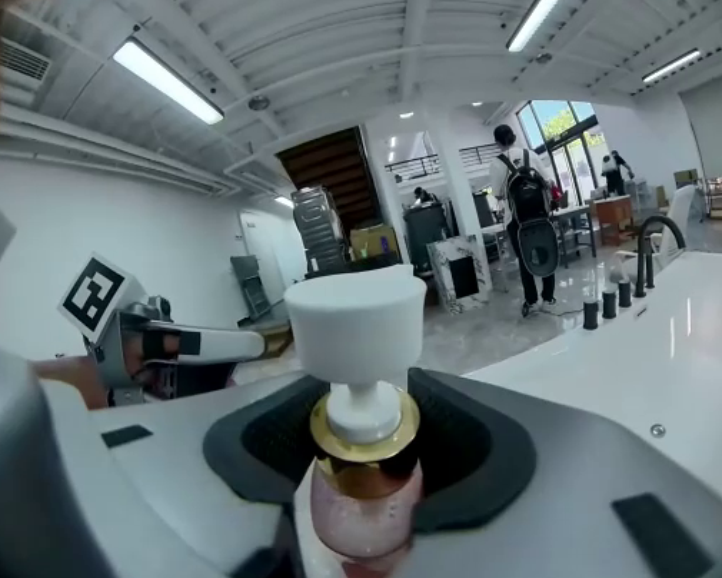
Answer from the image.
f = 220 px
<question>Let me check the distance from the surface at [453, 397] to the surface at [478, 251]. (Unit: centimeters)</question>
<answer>237.2 cm</answer>
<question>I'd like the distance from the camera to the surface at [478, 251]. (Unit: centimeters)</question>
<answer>206.8 cm</answer>
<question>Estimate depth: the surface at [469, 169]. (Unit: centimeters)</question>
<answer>662.8 cm</answer>
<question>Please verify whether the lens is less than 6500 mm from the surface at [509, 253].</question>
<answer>yes</answer>
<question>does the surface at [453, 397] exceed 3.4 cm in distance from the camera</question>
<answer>yes</answer>
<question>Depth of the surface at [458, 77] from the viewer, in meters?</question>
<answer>1.935 m</answer>
